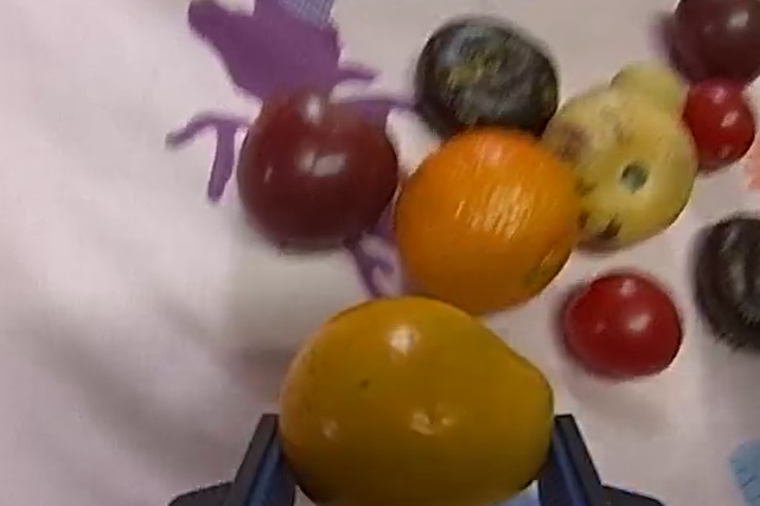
Q: Suppose the camera faces due south. Is the orange seen at 489,213 on the east or west side of the dark red tomato seen at 621,325?
A: east
Q: Does the orange-yellow fruit seen at 410,422 fail to be farther from the camera than the dark red tomato seen at 621,325?
A: yes
Q: Seen from the camera, does reaching the dark red tomato seen at 621,325 from its left put the hand between the orange seen at 489,213 and the dark red tomato seen at 621,325?
A: yes
